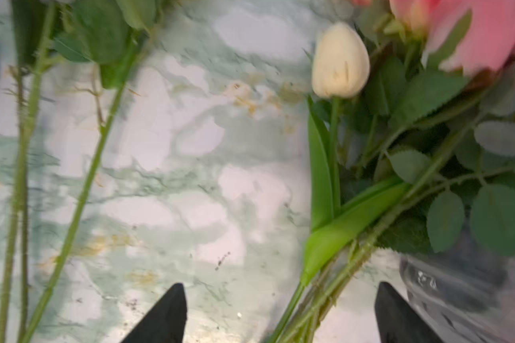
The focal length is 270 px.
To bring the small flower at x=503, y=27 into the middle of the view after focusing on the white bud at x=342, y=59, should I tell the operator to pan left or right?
right

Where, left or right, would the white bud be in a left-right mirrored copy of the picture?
left

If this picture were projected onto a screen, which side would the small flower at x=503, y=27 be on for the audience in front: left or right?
right

